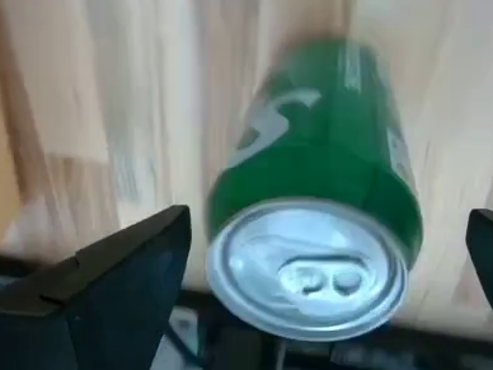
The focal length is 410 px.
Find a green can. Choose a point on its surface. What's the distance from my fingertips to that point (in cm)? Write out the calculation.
Where the fingertips would meet: pixel (330, 228), depth ≈ 11.0 cm
Green can: pixel (315, 214), depth ≈ 10.2 cm
Ahead = object depth − fingertip depth = 10.2 − 11.0 = -0.8 cm
Right of the fingertips ≈ -0.4 cm
Down from the fingertips ≈ -0.5 cm
Total distance = √(ahead² + right² + down²) = √((-0.8)² + (-0.4)² + (-0.5)²) = 1.0 cm
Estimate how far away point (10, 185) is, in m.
0.260
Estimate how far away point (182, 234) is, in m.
0.102
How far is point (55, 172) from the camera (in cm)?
26.9
